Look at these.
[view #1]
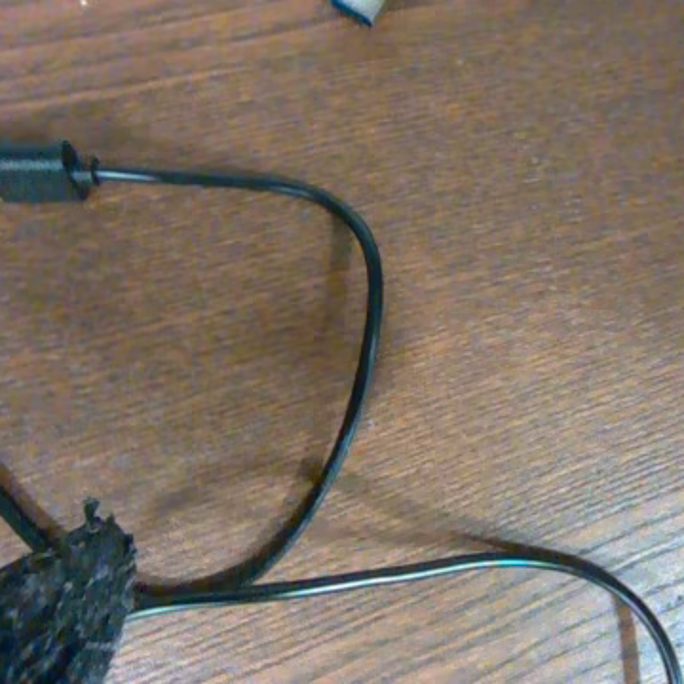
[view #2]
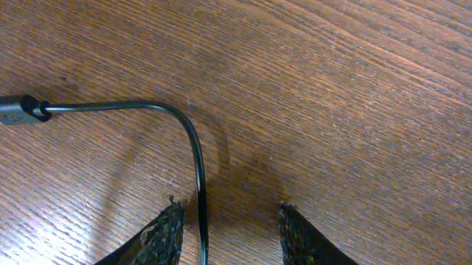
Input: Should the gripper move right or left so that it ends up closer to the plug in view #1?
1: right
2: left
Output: 2: left
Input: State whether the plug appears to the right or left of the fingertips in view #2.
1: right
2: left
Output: 2: left
